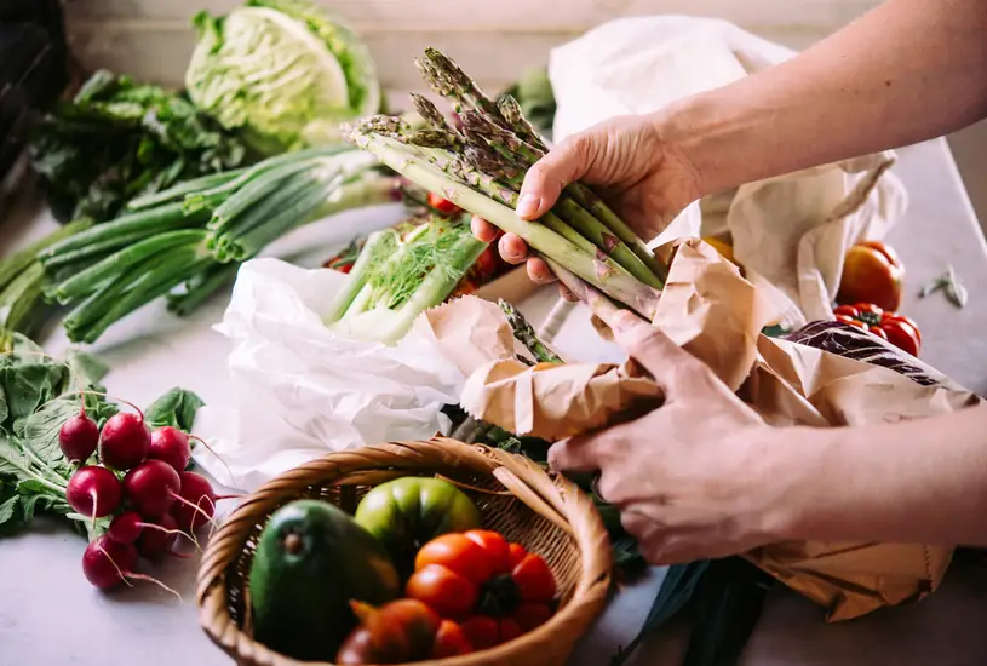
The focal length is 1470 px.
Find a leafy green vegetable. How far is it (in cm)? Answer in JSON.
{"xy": [122, 145], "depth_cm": 130.4}
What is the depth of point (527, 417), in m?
0.832
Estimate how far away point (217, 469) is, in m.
0.992
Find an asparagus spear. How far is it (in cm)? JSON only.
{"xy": [504, 218], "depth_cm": 96.1}
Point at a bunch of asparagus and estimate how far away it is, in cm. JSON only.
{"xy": [497, 177], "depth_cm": 96.3}
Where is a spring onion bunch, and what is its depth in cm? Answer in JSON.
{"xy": [201, 235], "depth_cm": 116.2}
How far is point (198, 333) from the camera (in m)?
1.147
